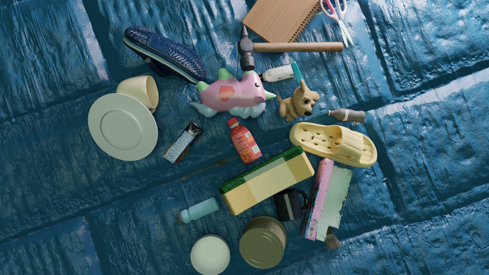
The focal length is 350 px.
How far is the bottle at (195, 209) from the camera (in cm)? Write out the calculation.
Opposite edges: (176, 220), (217, 202)
Physical size ≈ 13.1 cm
Size in the image = √((217 − 176)² + (220 − 202)²) = 45 px
Distance from the camera = focal length × physical size / size in the image = 350 × 13.1 / 45 = 101.9 cm
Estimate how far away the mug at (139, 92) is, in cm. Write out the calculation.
Opposite edges: (119, 83), (157, 105)
Physical size ≈ 12.8 cm
Size in the image = √((157 − 119)² + (105 − 83)²) = 44 px
Distance from the camera = focal length × physical size / size in the image = 350 × 12.8 / 44 = 101.8 cm
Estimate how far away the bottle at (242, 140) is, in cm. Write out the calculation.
Opposite edges: (231, 118), (254, 160)
Physical size ≈ 14.0 cm
Size in the image = √((254 − 231)² + (160 − 118)²) = 48 px
Distance from the camera = focal length × physical size / size in the image = 350 × 14.0 / 48 = 102.1 cm
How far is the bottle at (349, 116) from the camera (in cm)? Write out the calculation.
Opposite edges: (327, 112), (365, 117)
Physical size ≈ 11.4 cm
Size in the image = √((365 − 327)² + (117 − 112)²) = 38 px
Distance from the camera = focal length × physical size / size in the image = 350 × 11.4 / 38 = 105.0 cm
